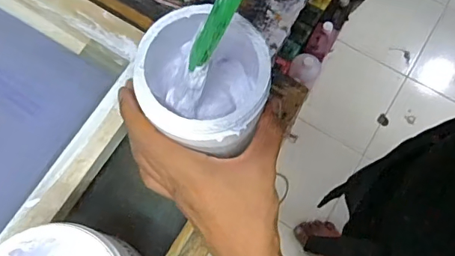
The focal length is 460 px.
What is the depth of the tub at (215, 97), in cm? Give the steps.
Edge pixels: (207, 4), (207, 155)
True size ≈ 11.9 cm
Size in pixels = 155 − 4 = 151 px
Depth = focal length × true size / size in pixels = 460 × 11.9 / 151 = 36.3 cm
